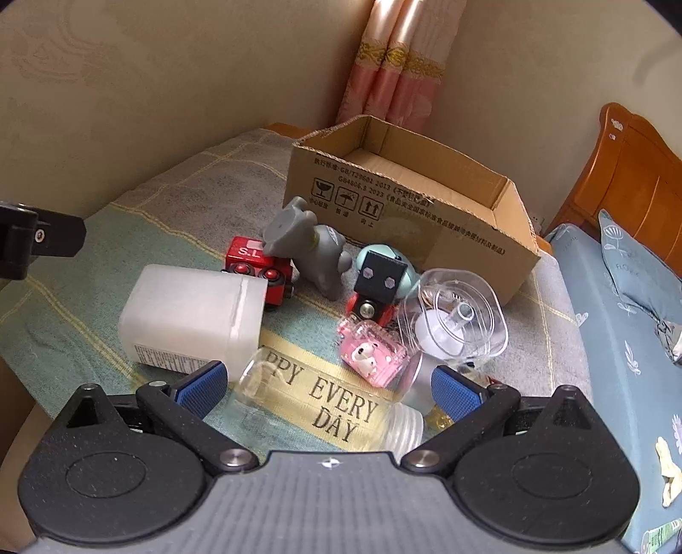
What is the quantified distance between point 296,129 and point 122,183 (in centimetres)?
32.7

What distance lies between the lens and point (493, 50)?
0.846m

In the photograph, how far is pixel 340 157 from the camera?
400 millimetres

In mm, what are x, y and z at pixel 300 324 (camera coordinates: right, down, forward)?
(-20, 23, 225)

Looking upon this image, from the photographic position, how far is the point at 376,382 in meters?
0.192

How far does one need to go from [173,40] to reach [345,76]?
0.547 m

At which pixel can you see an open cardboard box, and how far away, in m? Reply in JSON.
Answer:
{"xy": [409, 200], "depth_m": 0.255}

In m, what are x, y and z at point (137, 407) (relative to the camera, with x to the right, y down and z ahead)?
(-0.057, 0.034, 0.078)

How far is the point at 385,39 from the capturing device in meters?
0.543

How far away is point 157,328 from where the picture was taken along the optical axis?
0.154 meters

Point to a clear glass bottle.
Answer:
[333, 405]

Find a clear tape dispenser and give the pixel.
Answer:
(456, 320)

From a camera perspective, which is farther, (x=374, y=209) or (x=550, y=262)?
(x=550, y=262)

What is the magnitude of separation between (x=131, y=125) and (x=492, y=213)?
0.502 metres

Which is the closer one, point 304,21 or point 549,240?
point 304,21

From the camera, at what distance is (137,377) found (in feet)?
0.540

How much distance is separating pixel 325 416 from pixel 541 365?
22.0 centimetres

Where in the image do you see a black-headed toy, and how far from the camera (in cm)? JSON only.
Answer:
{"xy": [380, 281], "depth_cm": 20.2}

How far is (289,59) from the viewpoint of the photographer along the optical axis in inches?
17.55

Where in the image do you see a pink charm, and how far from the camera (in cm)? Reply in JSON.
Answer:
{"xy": [371, 354], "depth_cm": 19.4}

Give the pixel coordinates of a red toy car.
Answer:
[256, 269]

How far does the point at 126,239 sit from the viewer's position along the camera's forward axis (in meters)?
0.238

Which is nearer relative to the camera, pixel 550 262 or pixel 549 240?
pixel 550 262
